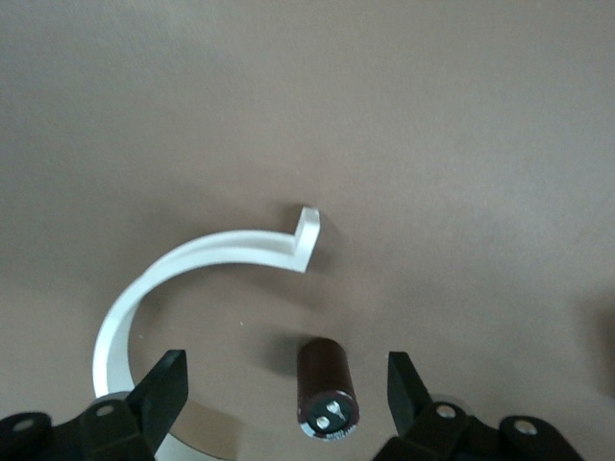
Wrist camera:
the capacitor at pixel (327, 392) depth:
0.176 m
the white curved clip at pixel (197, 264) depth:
0.172 m
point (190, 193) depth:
0.188 m
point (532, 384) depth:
0.225 m
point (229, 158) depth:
0.183 m
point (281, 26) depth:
0.168 m
